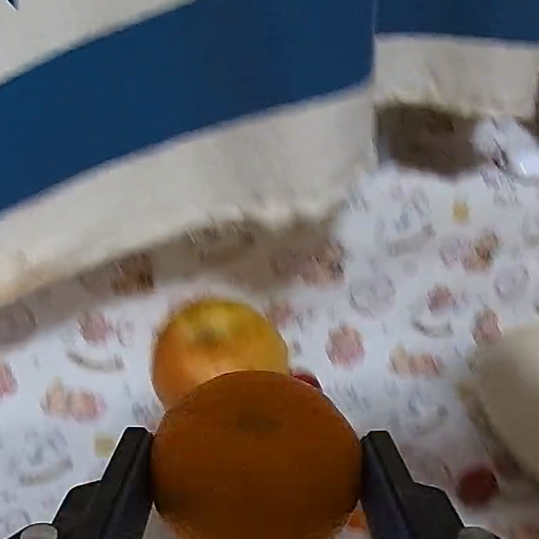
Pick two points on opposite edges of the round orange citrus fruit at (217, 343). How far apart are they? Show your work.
Real span ≈ 7.9 cm
Endpoints: (152, 362), (275, 327)
Apparent span = √((275 − 152)² + (362 − 327)²) = 128 px
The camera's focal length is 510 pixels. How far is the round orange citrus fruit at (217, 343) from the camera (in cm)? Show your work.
Depth = focal length × real span / apparent span = 510 × 7.9 / 128 = 31.5 cm
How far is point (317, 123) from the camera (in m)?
0.197
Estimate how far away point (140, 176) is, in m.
0.239
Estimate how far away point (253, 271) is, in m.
0.348
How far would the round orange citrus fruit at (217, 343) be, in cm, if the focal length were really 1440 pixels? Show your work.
Depth = focal length × real span / apparent span = 1440 × 7.9 / 128 = 88.9 cm
